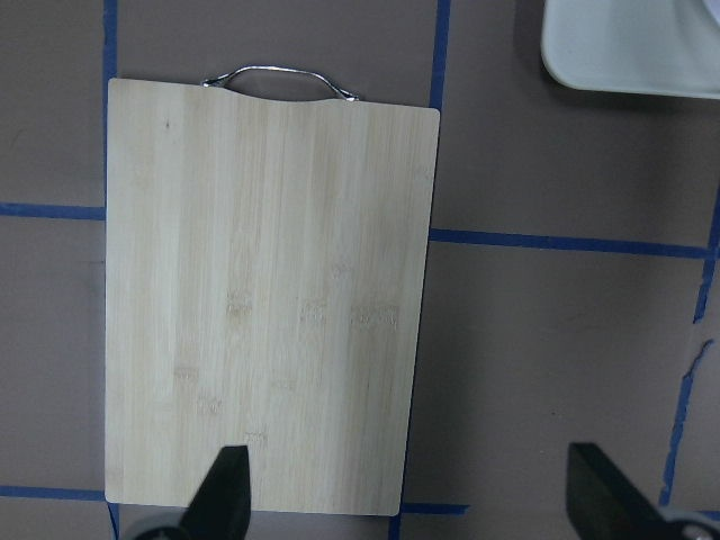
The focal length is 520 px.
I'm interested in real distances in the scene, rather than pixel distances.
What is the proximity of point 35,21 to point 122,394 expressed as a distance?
0.928 ft

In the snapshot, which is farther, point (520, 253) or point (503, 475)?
point (503, 475)

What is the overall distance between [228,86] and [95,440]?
0.303m

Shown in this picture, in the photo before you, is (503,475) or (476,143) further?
(503,475)

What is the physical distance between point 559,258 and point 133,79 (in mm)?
351

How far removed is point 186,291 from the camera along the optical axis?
401 mm

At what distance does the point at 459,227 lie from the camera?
0.412 m

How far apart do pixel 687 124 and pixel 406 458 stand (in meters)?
0.350

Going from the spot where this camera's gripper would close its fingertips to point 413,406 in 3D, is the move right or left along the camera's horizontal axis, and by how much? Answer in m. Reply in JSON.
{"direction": "right", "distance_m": 0.029}

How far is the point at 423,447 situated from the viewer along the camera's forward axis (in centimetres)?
44.0

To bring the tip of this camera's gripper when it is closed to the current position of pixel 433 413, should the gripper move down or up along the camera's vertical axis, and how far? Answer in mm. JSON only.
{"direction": "down", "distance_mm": 60}

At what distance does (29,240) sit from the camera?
1.304 feet

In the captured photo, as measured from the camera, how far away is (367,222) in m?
0.399

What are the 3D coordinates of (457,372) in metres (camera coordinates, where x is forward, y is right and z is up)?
(0.430, 0.078, -0.083)

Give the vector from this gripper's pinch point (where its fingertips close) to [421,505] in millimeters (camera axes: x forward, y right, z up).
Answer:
(289, 38, -144)

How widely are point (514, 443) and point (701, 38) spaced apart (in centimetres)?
35.2

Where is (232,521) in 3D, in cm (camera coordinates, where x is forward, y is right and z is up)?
(12.8, -3.2, -6.1)

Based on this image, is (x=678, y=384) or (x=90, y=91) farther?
(x=678, y=384)

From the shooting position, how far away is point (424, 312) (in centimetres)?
42.0

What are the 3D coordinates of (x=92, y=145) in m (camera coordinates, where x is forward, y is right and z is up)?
(0.388, -0.201, 0.094)

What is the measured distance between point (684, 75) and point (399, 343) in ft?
0.986

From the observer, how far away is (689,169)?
1.344ft

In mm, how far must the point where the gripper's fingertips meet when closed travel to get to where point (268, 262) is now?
262

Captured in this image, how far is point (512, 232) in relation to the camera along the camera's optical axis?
0.413 meters

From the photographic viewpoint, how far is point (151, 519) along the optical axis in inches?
17.26
